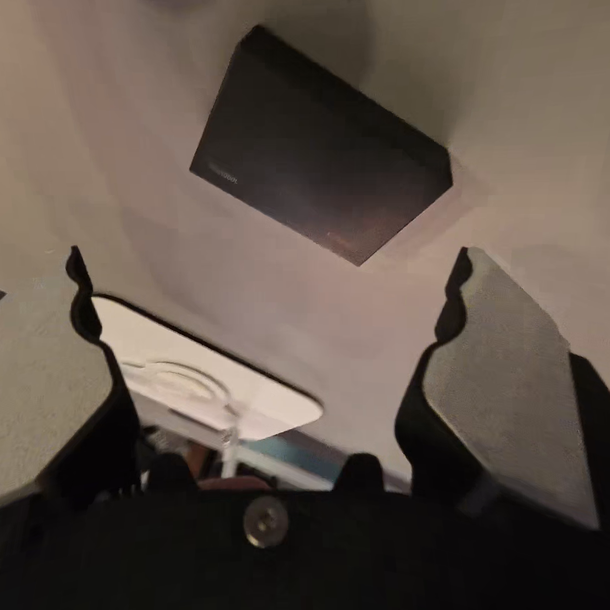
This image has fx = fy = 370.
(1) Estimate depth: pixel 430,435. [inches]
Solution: Approximately 2.8 inches.
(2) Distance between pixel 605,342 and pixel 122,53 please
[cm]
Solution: Approximately 26.3 centimeters.
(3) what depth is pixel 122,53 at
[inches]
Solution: Its depth is about 5.0 inches.
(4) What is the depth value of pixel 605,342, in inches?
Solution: Looks like 8.2 inches.
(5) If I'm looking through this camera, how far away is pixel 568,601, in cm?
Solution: Somewhere near 5.2 centimeters.
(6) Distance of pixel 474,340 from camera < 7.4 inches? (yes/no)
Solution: Yes
